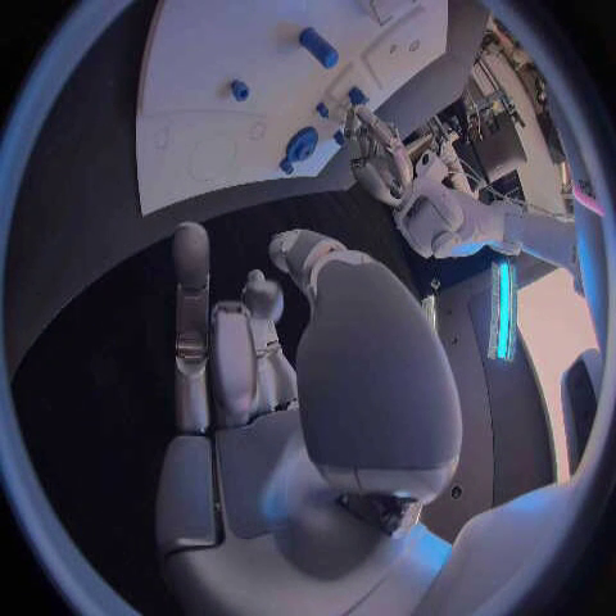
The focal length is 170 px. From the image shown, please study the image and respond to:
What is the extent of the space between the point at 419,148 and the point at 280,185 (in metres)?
1.712

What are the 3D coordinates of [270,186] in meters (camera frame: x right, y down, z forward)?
(-0.068, -0.200, 0.321)

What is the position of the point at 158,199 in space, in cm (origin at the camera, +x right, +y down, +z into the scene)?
(-16.7, -10.0, 14.3)

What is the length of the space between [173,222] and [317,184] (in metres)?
0.412

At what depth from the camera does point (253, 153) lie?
20.1 centimetres

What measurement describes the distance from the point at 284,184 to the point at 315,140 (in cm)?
12.9

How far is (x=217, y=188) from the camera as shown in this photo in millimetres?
210

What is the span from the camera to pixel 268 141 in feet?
0.652

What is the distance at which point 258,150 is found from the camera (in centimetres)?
20.3

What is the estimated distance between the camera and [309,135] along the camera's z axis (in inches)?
8.71

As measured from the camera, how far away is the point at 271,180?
30.3 cm

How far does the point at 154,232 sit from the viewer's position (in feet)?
0.603

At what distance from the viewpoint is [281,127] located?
7.39 inches

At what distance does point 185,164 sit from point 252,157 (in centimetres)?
10.0

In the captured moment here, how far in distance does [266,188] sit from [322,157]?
141 millimetres

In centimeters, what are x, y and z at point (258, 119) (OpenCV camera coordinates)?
(-5.3, -17.7, 15.4)

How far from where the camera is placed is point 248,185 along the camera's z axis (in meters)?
0.265

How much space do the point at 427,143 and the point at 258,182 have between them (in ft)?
6.115
